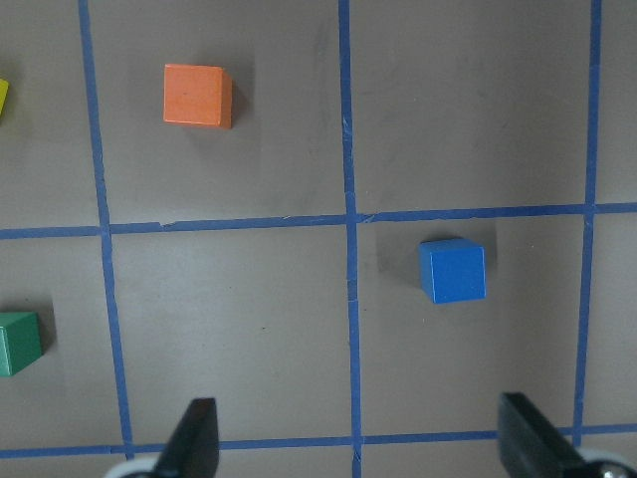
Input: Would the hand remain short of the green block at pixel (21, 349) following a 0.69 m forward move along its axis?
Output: no
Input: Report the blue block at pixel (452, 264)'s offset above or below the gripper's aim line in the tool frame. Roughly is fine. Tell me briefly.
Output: 0.01 m up.
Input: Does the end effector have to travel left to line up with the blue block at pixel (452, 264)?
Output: no
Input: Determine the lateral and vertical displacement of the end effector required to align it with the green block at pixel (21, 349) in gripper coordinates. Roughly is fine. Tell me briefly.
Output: Go 0.30 m left and 0.08 m down.
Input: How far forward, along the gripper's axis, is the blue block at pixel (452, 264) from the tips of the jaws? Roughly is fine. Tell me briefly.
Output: That'd be 0.26 m.
